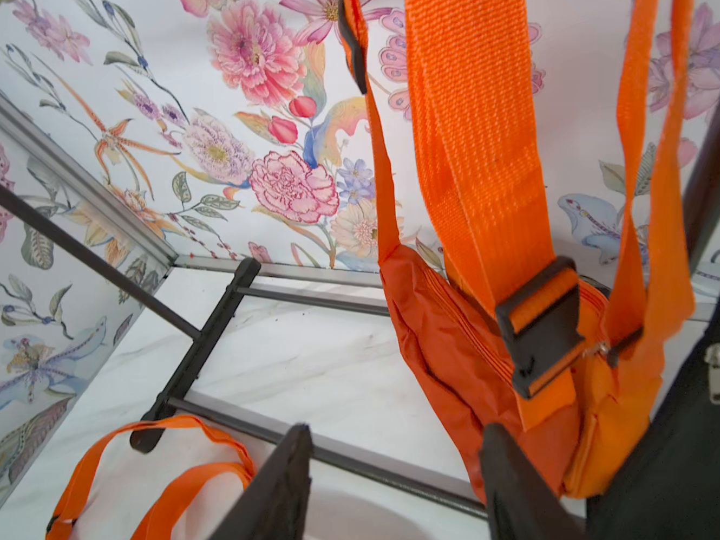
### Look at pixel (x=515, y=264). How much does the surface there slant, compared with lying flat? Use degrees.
Around 75°.

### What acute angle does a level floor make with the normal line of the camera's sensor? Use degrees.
Around 47°.

